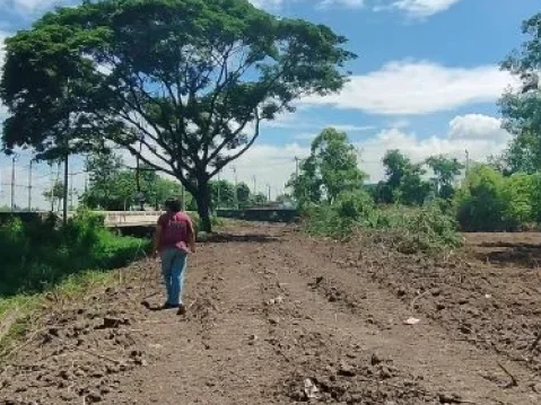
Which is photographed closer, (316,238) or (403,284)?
(403,284)

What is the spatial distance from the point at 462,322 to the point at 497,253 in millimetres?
14064

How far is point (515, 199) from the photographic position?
4493cm

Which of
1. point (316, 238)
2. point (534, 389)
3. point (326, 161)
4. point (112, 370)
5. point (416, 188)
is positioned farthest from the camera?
point (416, 188)

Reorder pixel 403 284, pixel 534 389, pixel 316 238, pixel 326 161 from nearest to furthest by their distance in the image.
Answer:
pixel 534 389
pixel 403 284
pixel 316 238
pixel 326 161

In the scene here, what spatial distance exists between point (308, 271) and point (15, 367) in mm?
8698

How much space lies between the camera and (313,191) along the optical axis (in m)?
56.1

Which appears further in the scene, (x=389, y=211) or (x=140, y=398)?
(x=389, y=211)

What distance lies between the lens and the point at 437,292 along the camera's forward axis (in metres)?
11.0

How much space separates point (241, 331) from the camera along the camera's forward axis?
851 cm

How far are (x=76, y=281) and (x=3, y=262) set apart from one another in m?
5.03

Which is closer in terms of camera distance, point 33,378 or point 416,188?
point 33,378

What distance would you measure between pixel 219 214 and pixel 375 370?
5782cm

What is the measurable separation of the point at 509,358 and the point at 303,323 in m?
2.78

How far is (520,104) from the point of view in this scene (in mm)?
25452

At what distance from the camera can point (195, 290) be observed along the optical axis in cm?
1285

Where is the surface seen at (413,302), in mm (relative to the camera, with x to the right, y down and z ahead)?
(2036, 1427, 10164)

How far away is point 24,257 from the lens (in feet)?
74.6

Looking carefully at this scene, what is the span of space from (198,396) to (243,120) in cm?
2692

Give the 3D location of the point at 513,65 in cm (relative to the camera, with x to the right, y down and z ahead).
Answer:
(859, -484, 2538)

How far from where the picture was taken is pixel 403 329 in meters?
8.31

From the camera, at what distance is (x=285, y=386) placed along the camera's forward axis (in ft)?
19.3

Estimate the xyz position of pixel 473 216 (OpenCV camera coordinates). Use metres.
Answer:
(13.33, 0.89, 46.96)
